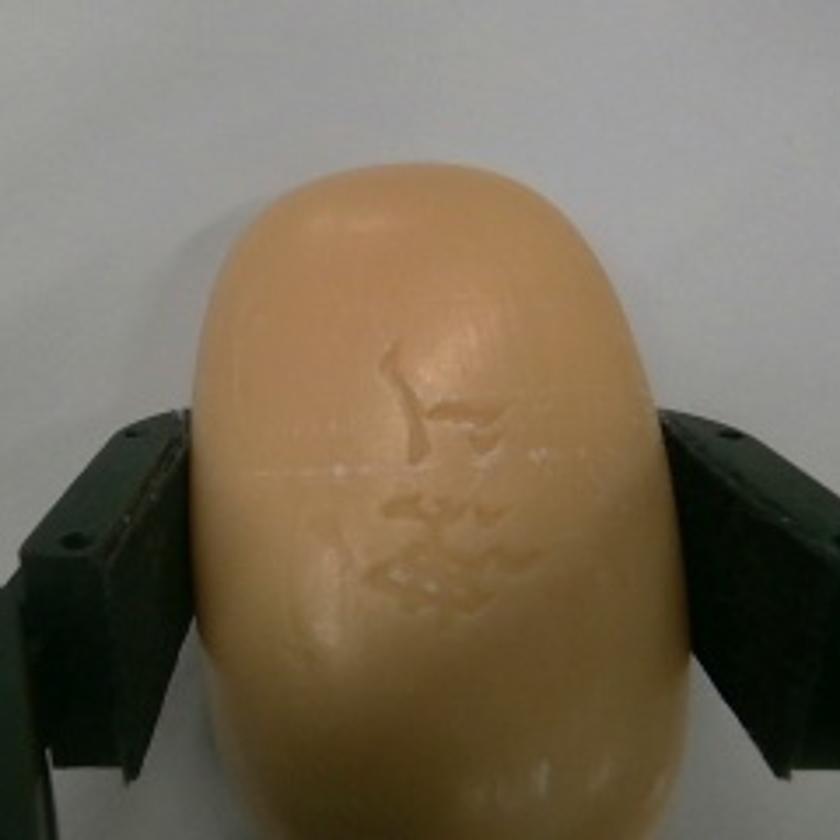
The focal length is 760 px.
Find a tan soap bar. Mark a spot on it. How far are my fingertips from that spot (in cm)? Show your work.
Where the fingertips would meet: pixel (408, 470), depth ≈ 11.4 cm
Tan soap bar: pixel (442, 621), depth ≈ 7.1 cm
Ahead = object depth − fingertip depth = 7.1 − 11.4 = -4.3 cm
Right of the fingertips ≈ 0.0 cm
Down from the fingertips ≈ 1.1 cm
Straight-line distance = √(ahead² + right² + down²) = √((-4.3)² + 0.0² + 1.1²) = 4.4 cm
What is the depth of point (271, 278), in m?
0.086
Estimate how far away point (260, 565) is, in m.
0.075
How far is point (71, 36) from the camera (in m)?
0.132
